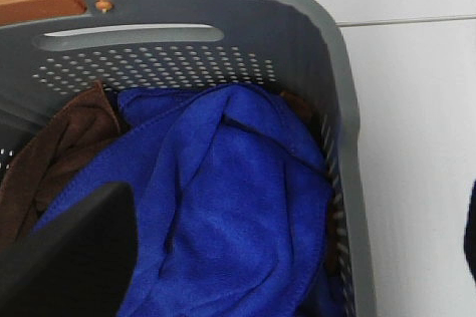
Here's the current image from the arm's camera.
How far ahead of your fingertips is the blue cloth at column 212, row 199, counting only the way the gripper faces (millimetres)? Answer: 200 mm
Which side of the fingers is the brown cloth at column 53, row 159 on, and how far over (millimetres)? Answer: left by 182 mm
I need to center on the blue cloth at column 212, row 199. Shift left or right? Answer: left
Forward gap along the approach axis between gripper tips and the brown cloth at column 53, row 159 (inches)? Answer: 9.1 in
